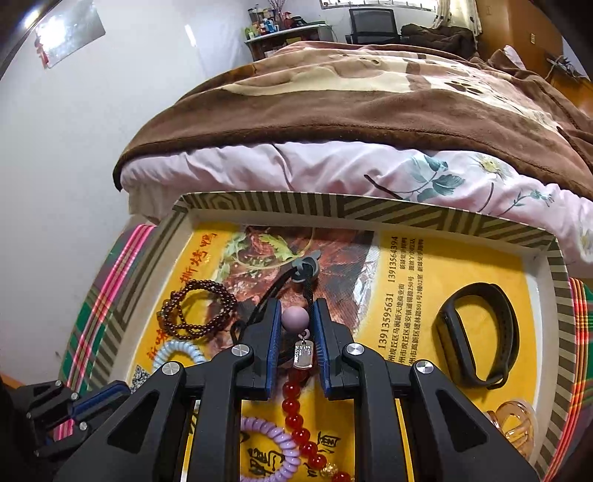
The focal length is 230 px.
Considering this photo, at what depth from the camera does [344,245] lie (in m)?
0.161

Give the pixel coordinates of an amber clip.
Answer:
(515,426)

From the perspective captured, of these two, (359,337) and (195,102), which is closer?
(359,337)

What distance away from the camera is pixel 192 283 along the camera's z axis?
15.8 cm

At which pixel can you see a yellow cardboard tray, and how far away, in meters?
(482, 256), 0.125 meters

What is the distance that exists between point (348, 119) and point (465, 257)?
12.88 inches

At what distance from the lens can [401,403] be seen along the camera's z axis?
63 mm

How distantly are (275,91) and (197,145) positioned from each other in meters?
0.276

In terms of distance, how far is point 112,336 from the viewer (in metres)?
0.133

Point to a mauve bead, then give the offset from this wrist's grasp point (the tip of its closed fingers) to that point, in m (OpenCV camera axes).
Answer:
[295,319], offset (-0.001, 0.002, -0.009)

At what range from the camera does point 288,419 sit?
9.8 centimetres

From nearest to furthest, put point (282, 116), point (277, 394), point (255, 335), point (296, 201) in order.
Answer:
point (255, 335), point (277, 394), point (296, 201), point (282, 116)

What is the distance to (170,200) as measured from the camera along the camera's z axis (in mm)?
472

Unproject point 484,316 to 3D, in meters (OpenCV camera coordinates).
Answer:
(0.124, 0.044, 0.105)

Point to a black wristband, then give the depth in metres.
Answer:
[478,334], 0.100 metres

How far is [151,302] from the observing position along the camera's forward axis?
172 mm

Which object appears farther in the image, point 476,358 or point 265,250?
point 265,250

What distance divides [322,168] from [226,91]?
43.7 cm

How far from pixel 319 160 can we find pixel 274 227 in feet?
0.585

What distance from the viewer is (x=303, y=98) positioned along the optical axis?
455 mm

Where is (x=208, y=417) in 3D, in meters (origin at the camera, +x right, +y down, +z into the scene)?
(-0.024, 0.046, 0.047)
